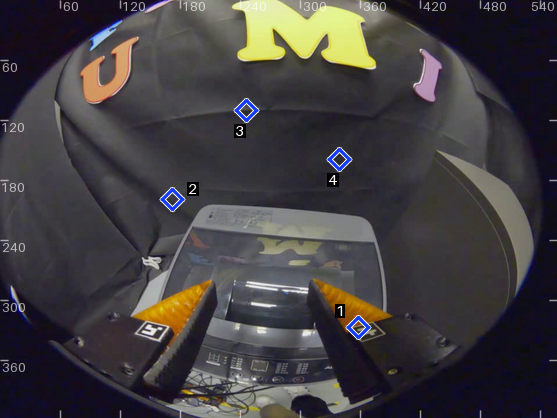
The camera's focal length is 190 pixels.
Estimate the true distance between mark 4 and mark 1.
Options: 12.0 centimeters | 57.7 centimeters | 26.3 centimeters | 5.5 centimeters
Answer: 57.7 centimeters
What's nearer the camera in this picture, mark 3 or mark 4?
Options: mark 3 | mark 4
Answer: mark 3
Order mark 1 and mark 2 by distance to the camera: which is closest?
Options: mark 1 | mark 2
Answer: mark 1
